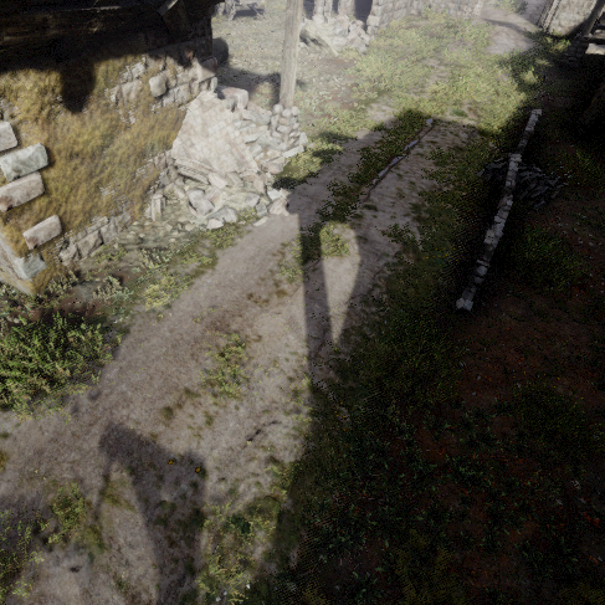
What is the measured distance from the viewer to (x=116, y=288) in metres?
7.44

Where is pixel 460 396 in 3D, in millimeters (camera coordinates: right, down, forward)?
(2461, 1448, 6496)

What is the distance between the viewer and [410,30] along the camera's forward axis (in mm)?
18798

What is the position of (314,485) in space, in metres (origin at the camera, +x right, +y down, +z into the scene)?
(0.15, 2.35, 5.41)

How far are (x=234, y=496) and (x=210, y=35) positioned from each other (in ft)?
30.4

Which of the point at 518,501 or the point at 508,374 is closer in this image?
the point at 518,501

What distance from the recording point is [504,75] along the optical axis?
1552 cm

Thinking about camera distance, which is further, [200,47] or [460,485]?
[200,47]

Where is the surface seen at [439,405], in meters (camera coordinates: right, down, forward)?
(2.09, 1.55, 6.37)

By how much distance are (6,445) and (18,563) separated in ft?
5.02

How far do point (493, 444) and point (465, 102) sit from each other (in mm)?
12357

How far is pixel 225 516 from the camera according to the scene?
5001 millimetres

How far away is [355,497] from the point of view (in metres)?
5.42

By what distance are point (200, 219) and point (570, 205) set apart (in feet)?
30.3

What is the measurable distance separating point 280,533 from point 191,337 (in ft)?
10.5

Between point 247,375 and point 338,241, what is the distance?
11.8ft

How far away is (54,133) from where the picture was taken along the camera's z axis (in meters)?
6.12

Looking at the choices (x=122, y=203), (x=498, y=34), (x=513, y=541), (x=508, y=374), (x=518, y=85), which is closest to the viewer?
(x=513, y=541)

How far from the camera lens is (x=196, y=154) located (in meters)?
9.17

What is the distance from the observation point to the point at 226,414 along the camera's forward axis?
587cm

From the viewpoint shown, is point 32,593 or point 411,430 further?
point 411,430

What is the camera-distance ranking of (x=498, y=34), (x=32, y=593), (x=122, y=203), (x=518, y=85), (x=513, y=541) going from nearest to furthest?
(x=32, y=593) → (x=513, y=541) → (x=122, y=203) → (x=518, y=85) → (x=498, y=34)

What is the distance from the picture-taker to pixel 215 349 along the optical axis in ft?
21.6
